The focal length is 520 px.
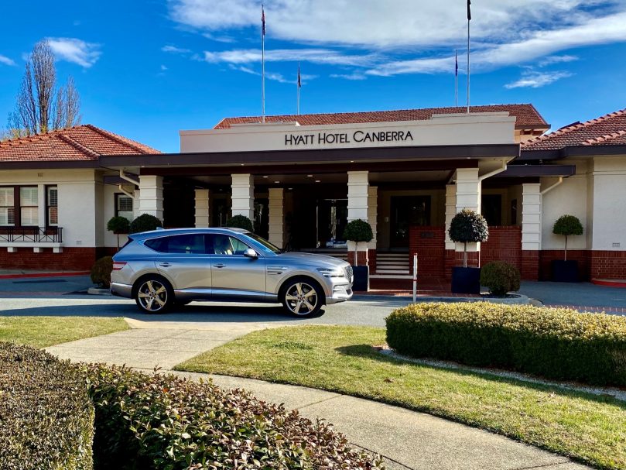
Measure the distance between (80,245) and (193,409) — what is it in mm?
20023

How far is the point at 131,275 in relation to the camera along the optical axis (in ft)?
36.3

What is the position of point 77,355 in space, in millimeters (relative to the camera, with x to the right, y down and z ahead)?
(-3080, 1570, 6792)

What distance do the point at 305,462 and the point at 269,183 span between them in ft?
65.3

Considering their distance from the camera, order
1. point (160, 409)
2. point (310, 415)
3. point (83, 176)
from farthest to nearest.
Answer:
point (83, 176) > point (310, 415) > point (160, 409)

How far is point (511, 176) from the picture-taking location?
18010 millimetres

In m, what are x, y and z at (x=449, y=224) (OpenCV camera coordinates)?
(4.75, -0.35, 18.07)

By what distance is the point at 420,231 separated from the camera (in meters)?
18.2

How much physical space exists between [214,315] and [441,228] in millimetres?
9907

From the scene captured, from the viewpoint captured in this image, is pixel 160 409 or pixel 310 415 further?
pixel 310 415

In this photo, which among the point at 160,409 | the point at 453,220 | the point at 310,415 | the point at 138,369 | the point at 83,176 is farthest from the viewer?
the point at 83,176

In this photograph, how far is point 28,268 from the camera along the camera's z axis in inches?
848

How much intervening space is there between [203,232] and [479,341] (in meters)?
6.68

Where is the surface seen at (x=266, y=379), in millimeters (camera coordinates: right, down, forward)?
(-513, 1600, 5735)

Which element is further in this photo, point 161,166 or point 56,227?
point 56,227

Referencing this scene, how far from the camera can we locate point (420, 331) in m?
6.77

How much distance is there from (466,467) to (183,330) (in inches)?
240

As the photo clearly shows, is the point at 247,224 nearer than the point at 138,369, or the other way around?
the point at 138,369

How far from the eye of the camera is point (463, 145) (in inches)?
589

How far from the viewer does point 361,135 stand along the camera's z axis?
17.2 metres

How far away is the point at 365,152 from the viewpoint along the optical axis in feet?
52.1

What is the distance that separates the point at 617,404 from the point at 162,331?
6.57 m

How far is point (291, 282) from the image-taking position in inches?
419
